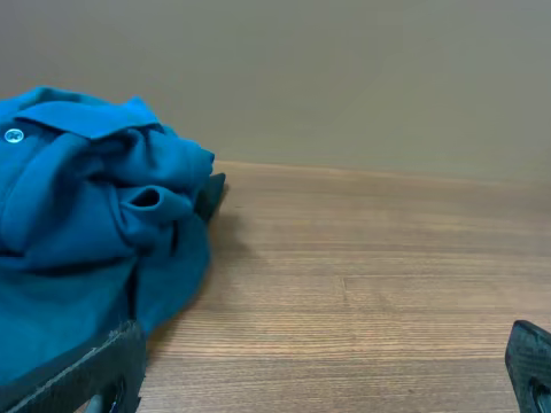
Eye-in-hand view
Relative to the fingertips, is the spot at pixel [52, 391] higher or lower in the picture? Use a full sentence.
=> In the picture, the spot at pixel [52, 391] appears lower than the fingertips.
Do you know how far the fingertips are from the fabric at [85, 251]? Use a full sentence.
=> The fabric at [85, 251] sits 22.6 cm from the gripper's fingertips.
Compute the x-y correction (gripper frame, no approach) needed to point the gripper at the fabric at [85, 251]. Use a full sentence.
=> The alignment correction needed for the fabric at [85, 251] in the tool frame is 16.5 cm left and 6.5 cm down.
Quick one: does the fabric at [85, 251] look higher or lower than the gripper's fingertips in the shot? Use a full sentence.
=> In the shot, the fabric at [85, 251] appears higher than the gripper's fingertips.
